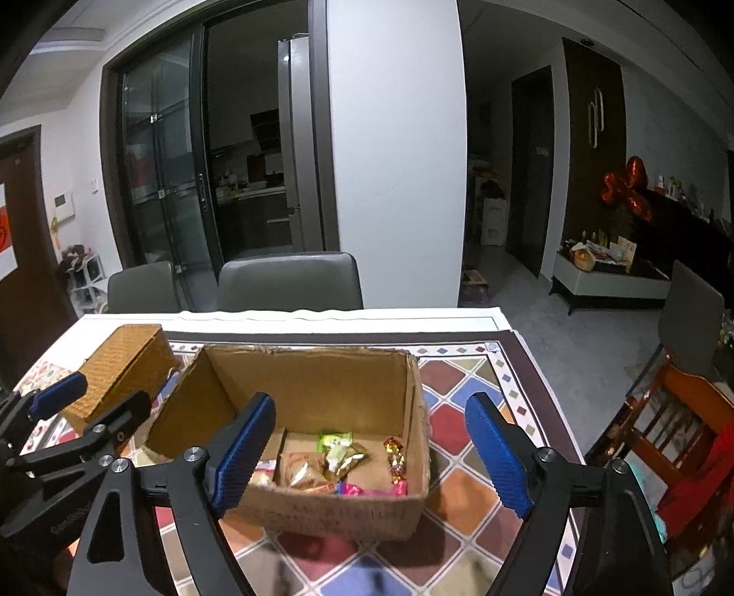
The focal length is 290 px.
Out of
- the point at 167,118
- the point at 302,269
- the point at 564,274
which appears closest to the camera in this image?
the point at 302,269

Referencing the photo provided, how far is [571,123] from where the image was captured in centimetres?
148.4

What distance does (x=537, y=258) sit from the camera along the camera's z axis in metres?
2.441

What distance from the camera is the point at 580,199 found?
1.750 m

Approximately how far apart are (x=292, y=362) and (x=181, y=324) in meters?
0.526

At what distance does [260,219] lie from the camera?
10.654ft

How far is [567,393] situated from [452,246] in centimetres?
100.8

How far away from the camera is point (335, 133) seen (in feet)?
3.637

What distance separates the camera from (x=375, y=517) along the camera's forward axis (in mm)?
158

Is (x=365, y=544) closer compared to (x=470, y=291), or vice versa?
(x=365, y=544)

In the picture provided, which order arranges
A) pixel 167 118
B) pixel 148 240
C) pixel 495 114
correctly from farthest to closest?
pixel 495 114, pixel 148 240, pixel 167 118

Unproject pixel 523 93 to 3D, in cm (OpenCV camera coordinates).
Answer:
(165.8, -223.3, 215.9)

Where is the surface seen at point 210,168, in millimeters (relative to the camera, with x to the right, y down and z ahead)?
(-863, -730, 1309)

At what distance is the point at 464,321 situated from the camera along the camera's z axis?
1.902 ft

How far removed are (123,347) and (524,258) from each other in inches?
128.25

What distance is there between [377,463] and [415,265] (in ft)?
3.825

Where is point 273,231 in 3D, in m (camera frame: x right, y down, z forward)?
(-1.137, -0.812, 3.307)

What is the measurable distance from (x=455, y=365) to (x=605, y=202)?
91.70 inches

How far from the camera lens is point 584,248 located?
1.673 m

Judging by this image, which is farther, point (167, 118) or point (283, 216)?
point (283, 216)

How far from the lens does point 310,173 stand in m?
1.315

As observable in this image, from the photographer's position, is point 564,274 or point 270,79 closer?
point 564,274

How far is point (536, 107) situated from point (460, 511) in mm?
3185
